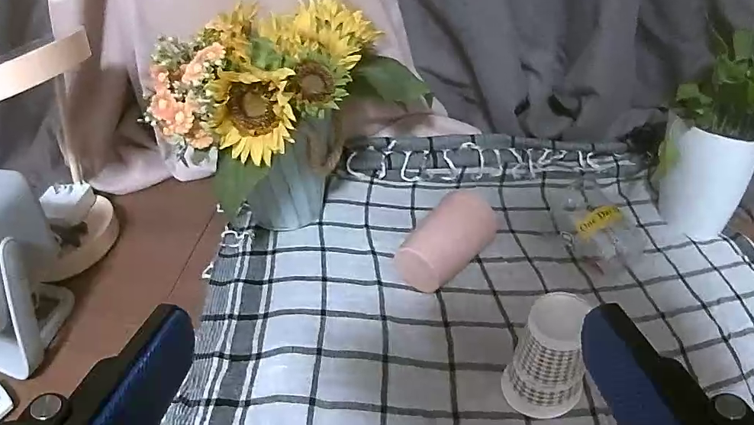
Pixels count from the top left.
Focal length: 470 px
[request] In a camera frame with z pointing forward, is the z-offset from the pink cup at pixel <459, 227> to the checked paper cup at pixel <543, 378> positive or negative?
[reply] Negative
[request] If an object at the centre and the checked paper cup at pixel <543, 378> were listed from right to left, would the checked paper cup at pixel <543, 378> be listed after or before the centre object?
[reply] Before
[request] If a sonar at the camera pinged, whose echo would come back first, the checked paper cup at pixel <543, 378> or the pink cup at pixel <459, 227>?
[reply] The checked paper cup
